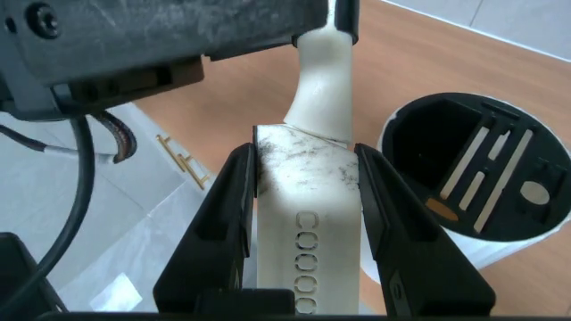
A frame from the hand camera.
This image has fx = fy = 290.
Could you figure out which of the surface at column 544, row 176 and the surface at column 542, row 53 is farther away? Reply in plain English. Farther: the surface at column 542, row 53
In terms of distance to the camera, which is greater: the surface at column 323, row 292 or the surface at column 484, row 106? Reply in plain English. The surface at column 484, row 106 is further.
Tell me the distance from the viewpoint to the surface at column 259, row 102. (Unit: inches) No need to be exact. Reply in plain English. The depth is 23 inches.
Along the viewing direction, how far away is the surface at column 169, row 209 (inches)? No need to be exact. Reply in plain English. That's 55 inches.
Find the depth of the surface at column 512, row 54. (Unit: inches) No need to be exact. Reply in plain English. 24 inches from the camera.
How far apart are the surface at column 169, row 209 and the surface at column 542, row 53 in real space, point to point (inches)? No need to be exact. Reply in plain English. Straight line: 56 inches.
